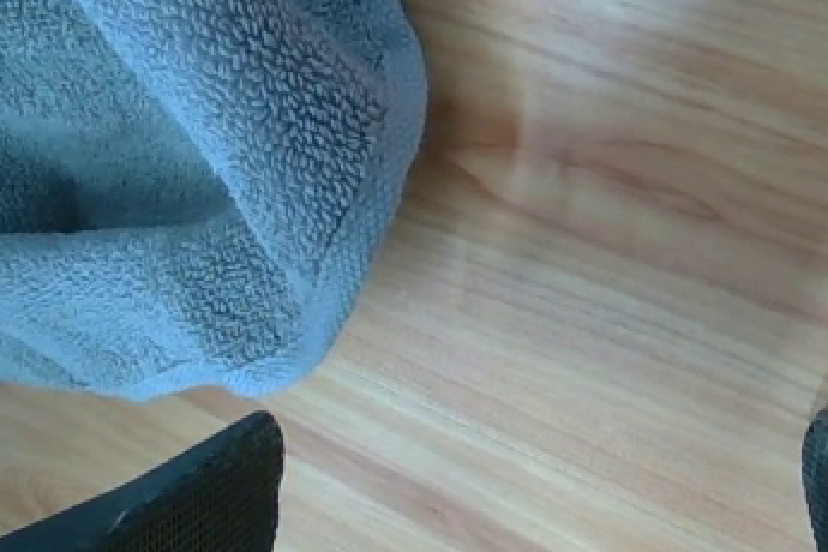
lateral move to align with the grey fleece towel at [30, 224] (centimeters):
10.9 left
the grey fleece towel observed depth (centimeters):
19.5
